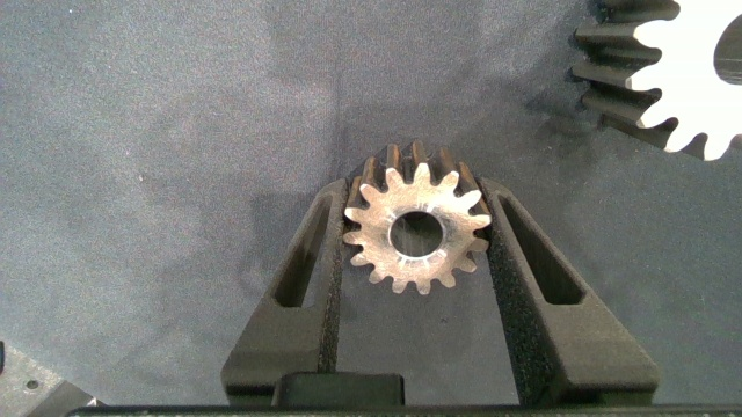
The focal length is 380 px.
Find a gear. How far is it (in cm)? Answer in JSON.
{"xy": [419, 210], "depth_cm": 10.2}
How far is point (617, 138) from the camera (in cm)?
11.5
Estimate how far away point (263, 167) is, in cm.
12.5
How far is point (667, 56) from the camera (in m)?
0.08
